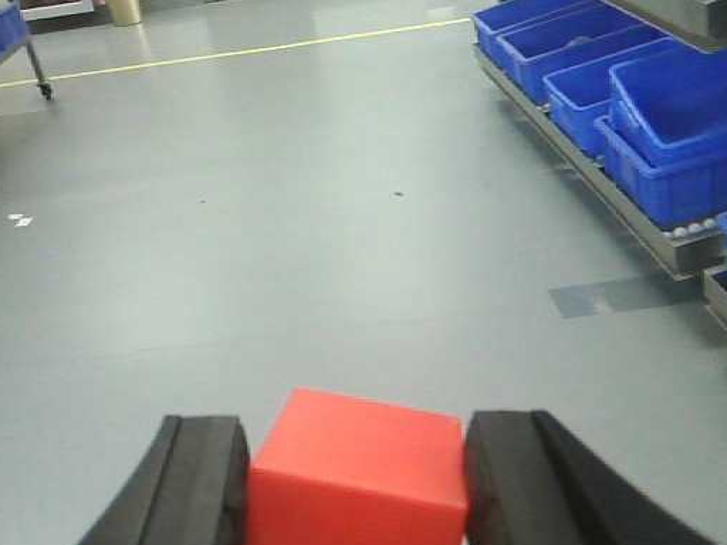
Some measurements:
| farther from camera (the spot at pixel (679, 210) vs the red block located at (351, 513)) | the spot at pixel (679, 210) |
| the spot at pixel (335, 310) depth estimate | 1.88 m |
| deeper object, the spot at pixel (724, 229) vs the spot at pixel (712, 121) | the spot at pixel (712, 121) |
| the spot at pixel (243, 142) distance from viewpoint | 2.95 m |
